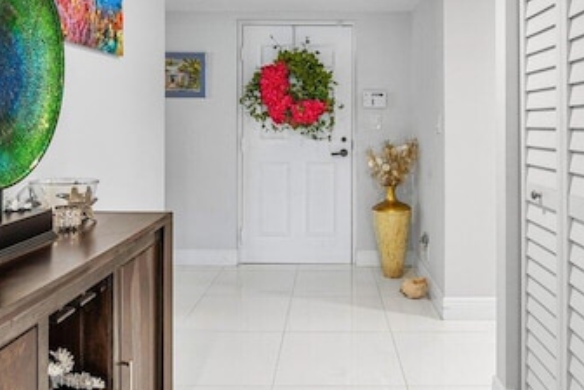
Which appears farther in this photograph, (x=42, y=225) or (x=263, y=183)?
(x=263, y=183)

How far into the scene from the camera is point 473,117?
4.15m

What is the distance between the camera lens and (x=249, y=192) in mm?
5638

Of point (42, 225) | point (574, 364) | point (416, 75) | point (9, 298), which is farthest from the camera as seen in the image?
point (416, 75)

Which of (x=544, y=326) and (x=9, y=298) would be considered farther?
(x=544, y=326)

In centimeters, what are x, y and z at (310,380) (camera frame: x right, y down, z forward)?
(8, 88, 316)

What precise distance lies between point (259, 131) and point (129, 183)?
237cm

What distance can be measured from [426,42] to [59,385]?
148 inches

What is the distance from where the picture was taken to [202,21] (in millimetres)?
5414

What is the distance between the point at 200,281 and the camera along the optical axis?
16.8ft

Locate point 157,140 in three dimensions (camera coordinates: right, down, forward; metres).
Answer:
(-0.83, -0.34, 3.86)

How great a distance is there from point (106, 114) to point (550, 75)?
191cm

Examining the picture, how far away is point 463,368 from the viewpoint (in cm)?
339

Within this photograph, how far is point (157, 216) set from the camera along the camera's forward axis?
2.32m

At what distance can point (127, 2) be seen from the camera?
3.23 m

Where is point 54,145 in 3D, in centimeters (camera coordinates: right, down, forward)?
(-90, -19, 237)

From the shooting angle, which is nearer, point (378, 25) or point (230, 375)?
point (230, 375)

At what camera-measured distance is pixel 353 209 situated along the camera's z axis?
5.63m

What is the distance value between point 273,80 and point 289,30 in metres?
0.48

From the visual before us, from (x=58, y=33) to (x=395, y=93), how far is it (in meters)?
3.95

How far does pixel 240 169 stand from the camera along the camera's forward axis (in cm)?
558

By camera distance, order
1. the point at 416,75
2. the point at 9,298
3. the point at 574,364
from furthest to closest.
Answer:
the point at 416,75
the point at 574,364
the point at 9,298

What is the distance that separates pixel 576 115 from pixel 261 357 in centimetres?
208
